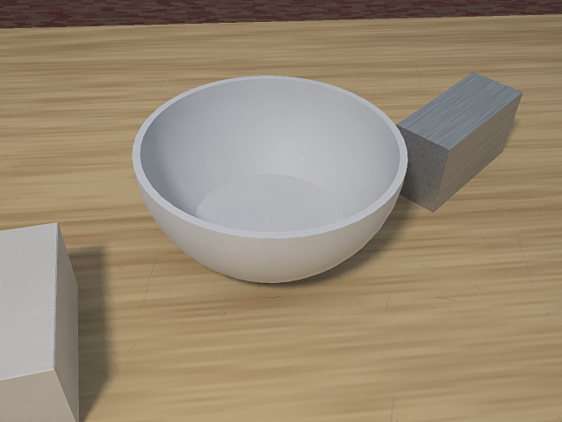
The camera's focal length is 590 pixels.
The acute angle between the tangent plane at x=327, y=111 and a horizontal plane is 80°.
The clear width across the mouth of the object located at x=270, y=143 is 0.126 m.
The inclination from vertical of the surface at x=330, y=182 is 41°.
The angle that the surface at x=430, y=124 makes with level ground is 0°.
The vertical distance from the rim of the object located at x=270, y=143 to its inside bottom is 0.052 m.
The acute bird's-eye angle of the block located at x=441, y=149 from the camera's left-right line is 47°.
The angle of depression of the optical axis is 42°.
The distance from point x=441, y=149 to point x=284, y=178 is 0.092 m.
